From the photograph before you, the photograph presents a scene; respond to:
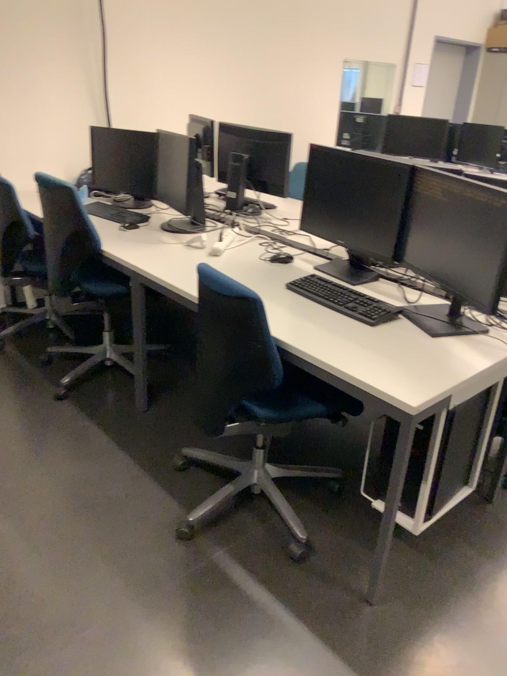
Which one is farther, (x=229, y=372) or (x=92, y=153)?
(x=92, y=153)

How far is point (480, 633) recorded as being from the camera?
5.49 feet

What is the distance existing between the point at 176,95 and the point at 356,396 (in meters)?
3.11

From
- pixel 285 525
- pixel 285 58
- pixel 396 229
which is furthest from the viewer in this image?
pixel 285 58

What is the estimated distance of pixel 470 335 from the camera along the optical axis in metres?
1.87

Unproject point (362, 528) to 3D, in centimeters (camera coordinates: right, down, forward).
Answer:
(40, 72, 203)

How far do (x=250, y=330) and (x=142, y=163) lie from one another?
6.65 ft

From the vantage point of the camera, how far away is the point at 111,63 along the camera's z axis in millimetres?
3619

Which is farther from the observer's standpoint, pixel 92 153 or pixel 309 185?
pixel 92 153

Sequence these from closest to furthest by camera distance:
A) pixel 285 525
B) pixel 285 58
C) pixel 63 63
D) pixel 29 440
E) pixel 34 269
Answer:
1. pixel 285 525
2. pixel 29 440
3. pixel 34 269
4. pixel 63 63
5. pixel 285 58

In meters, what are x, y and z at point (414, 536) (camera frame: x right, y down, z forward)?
(0.58, 0.74, 2.01)

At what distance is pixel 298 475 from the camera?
216 centimetres

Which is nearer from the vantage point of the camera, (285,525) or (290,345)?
(290,345)

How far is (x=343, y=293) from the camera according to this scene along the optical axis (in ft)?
7.18

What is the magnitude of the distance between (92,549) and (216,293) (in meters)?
0.97

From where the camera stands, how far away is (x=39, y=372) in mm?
2916

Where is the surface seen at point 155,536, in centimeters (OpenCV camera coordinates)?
(-34, 72, 195)

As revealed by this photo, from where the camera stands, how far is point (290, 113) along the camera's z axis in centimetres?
473

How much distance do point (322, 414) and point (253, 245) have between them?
3.53 feet

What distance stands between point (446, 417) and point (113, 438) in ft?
4.65

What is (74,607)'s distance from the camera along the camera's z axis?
167 cm

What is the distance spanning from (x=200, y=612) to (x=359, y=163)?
168 cm

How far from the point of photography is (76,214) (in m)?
2.62
